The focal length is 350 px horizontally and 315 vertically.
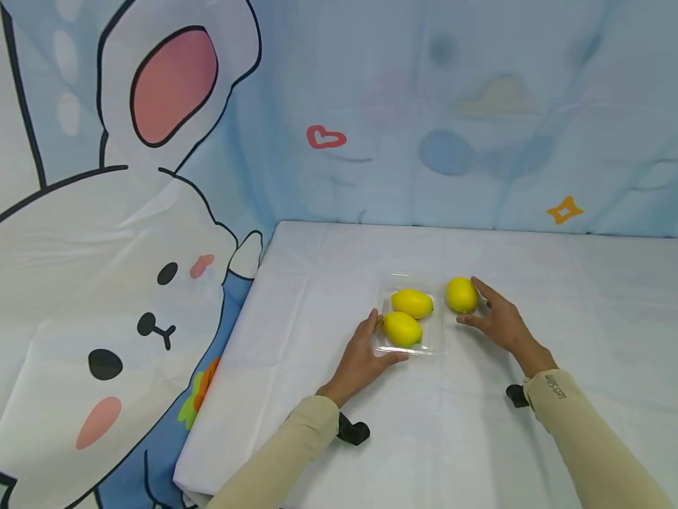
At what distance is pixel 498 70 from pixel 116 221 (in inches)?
21.11

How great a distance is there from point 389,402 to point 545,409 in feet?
0.752

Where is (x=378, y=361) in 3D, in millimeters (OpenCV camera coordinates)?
(63, 188, 542)

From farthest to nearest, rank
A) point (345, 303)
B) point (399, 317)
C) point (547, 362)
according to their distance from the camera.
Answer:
point (345, 303) > point (399, 317) > point (547, 362)

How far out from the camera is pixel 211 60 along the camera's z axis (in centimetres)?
49.6

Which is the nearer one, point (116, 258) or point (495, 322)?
point (116, 258)

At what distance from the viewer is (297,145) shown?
2.115 feet

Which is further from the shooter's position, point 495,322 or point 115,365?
point 495,322

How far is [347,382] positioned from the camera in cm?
51.6

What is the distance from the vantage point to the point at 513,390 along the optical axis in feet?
1.672

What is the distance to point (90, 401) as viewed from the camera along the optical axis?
1.191ft

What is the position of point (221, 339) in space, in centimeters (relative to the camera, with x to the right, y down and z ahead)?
(-21.3, 17.2, 64.0)

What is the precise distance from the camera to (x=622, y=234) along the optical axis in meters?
0.730

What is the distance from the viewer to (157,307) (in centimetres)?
49.8

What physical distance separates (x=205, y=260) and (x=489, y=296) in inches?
19.22

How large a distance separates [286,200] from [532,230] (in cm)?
55.7

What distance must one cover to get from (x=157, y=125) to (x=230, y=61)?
0.175 m

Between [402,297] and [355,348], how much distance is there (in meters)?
0.143

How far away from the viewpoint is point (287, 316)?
69.0cm

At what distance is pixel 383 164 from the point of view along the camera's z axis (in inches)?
25.92

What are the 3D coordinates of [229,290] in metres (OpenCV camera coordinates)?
(-0.211, 0.077, 0.679)

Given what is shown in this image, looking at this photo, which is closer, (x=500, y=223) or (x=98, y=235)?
(x=98, y=235)

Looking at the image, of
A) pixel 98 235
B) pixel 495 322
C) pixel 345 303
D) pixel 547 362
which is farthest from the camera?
pixel 345 303
